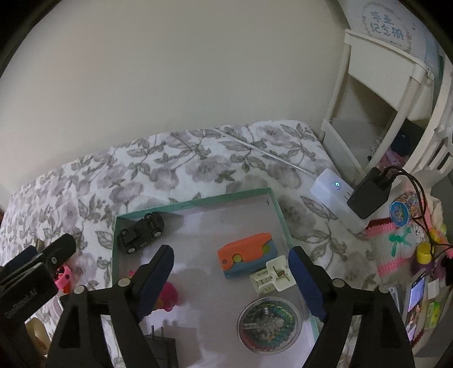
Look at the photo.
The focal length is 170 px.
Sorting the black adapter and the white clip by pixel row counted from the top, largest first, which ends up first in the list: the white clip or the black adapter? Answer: The white clip
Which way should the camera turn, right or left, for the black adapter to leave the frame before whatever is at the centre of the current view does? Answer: Left
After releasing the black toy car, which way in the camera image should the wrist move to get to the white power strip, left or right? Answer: Right
